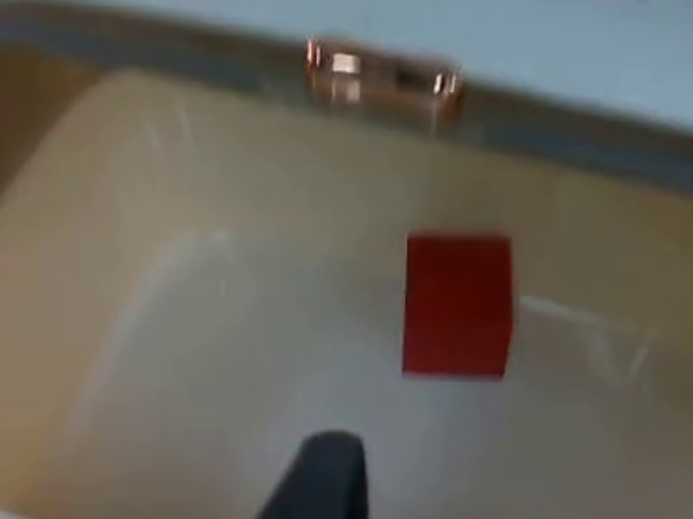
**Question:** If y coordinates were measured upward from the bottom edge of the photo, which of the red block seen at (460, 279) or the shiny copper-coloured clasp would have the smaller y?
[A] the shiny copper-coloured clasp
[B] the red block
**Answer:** [B] the red block

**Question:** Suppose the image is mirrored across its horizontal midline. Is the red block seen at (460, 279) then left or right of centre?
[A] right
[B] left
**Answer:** [A] right

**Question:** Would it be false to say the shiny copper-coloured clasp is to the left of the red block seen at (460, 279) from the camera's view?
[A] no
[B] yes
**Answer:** [A] no

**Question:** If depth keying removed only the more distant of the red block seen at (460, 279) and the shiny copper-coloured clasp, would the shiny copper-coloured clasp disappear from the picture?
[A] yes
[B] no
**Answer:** [B] no

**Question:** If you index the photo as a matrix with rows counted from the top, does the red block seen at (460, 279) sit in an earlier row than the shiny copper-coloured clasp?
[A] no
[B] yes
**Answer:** [A] no

